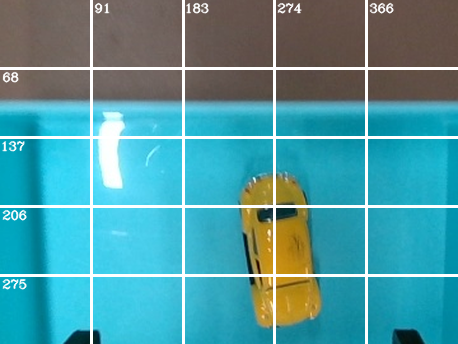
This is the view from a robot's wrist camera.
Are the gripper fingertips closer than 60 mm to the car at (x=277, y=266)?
no
